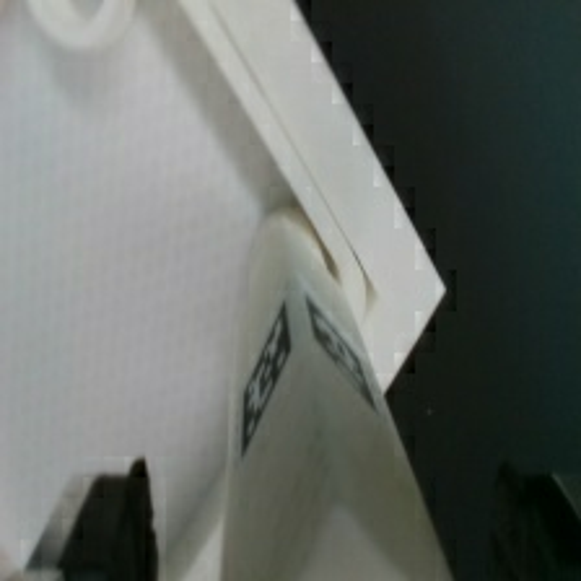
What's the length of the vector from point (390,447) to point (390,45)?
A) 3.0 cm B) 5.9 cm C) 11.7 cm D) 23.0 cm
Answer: C
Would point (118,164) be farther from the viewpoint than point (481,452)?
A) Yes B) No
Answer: B
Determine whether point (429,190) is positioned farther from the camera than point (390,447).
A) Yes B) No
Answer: A
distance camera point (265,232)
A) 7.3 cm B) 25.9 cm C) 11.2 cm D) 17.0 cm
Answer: D
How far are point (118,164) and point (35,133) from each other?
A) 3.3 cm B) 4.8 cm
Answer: A
